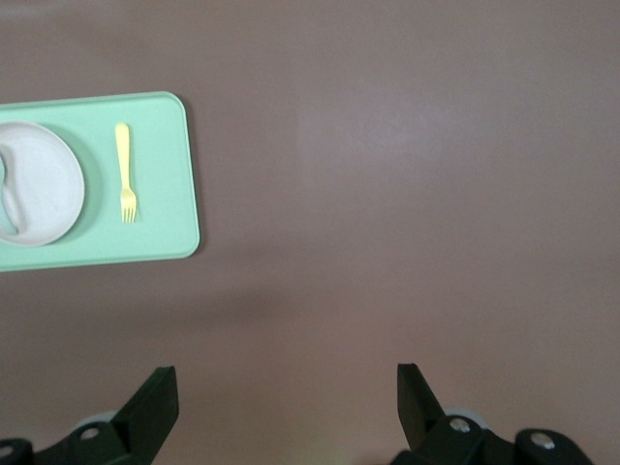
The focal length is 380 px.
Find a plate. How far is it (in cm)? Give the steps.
Pixel: (44, 181)
Edges: (42, 126), (42, 244)
Apparent size = 244 - 126 = 118 px
True size ≈ 19.0 cm
Distance from the camera = focal length * true size / apparent size = 380 * 19.0 / 118 = 61.2 cm
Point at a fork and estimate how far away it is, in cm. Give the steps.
Pixel: (128, 198)
Edges: (122, 123), (130, 222)
Apparent size = sqrt((130 - 122)^2 + (222 - 123)^2) = 99 px
True size ≈ 16.0 cm
Distance from the camera = focal length * true size / apparent size = 380 * 16.0 / 99 = 61.4 cm
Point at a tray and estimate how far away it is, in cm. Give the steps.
Pixel: (165, 232)
Edges: (87, 98), (100, 262)
Apparent size = sqrt((100 - 87)^2 + (262 - 98)^2) = 165 px
True size ≈ 26.7 cm
Distance from the camera = focal length * true size / apparent size = 380 * 26.7 / 165 = 61.5 cm
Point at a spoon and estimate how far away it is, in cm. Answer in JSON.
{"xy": [7, 225], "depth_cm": 60.8}
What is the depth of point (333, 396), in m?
0.664
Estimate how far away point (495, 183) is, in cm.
60.8
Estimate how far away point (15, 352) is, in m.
0.657
